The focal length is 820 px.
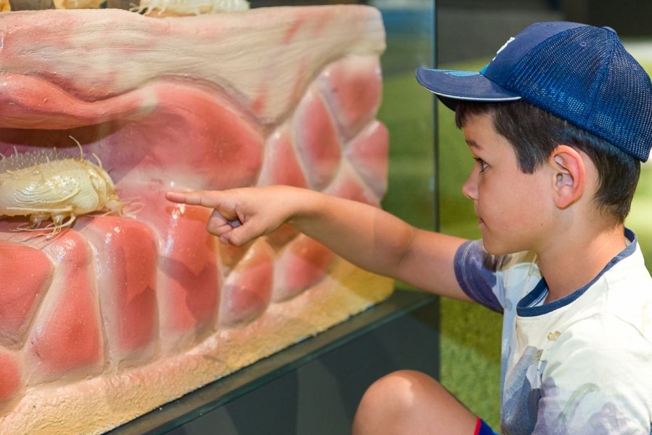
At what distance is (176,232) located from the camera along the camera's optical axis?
108 centimetres

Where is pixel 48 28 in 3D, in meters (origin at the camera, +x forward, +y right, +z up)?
(0.91, -0.31, 0.21)

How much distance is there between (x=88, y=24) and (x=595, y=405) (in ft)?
2.23

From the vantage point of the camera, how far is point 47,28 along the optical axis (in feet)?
2.97

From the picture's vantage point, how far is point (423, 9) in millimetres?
1538

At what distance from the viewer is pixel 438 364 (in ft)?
5.11

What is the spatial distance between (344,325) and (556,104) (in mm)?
677

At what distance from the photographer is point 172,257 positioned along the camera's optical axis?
3.53ft

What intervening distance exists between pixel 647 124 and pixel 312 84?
0.61 m

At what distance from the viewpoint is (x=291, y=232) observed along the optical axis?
4.23 ft

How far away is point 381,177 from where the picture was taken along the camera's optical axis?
1490 millimetres

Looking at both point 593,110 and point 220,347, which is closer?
point 593,110

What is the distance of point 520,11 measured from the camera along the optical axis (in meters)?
1.56

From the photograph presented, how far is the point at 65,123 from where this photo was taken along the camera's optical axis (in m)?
0.96

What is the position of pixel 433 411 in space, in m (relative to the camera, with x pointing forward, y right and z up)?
(0.99, 0.13, -0.23)

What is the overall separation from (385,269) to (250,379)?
0.24 meters

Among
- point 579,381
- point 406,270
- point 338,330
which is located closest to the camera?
point 579,381

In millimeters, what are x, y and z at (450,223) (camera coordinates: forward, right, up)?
(1644, 249, -11)

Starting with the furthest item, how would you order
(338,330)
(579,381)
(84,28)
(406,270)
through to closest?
(338,330) > (406,270) > (84,28) > (579,381)

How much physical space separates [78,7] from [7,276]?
39cm

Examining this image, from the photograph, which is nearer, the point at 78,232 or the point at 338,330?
the point at 78,232

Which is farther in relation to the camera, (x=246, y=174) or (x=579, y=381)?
(x=246, y=174)

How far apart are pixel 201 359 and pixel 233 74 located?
40cm
